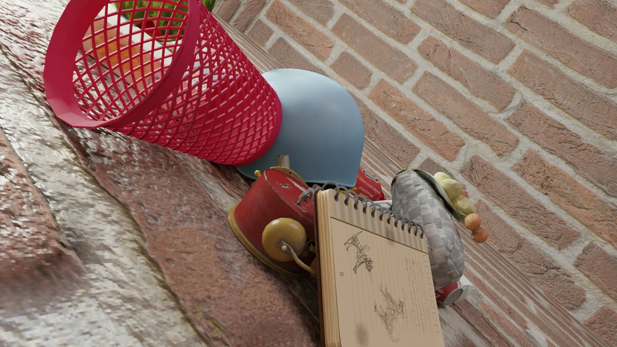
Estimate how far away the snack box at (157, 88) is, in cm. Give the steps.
Endpoints: (196, 0), (75, 125)
True size ~ 26.4 cm
Size in pixels = sqrt((196 - 75)**2 + (125 - 0)**2) = 174 px
Focal length ~ 440 px
Distance from the camera = focal length * true size / size in pixels = 440 * 26.4 / 174 = 66.8 cm
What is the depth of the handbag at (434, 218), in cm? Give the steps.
Endpoints: (401, 169), (459, 278)
True size ~ 18.5 cm
Size in pixels = sqrt((459 - 401)**2 + (278 - 169)**2) = 123 px
Distance from the camera = focal length * true size / size in pixels = 440 * 18.5 / 123 = 66.2 cm
